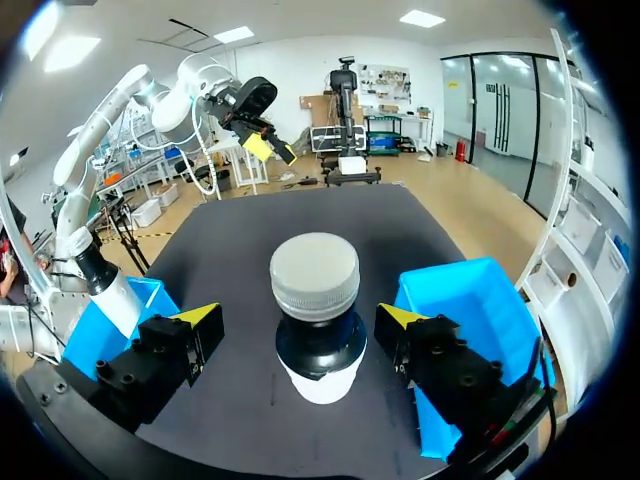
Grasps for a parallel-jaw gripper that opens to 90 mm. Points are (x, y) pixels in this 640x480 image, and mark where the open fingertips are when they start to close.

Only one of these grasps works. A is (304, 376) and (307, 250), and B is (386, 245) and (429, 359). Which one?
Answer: A

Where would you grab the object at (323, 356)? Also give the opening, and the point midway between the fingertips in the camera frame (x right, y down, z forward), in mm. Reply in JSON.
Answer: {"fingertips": [[258, 314], [378, 300]], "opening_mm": 62, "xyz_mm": [5, 38, 102]}

